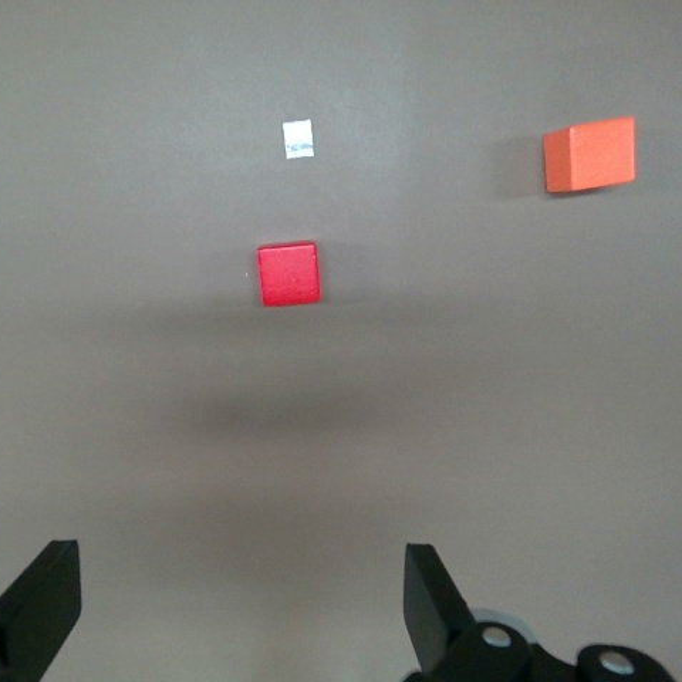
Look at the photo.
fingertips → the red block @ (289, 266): 324mm
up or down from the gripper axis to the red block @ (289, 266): up
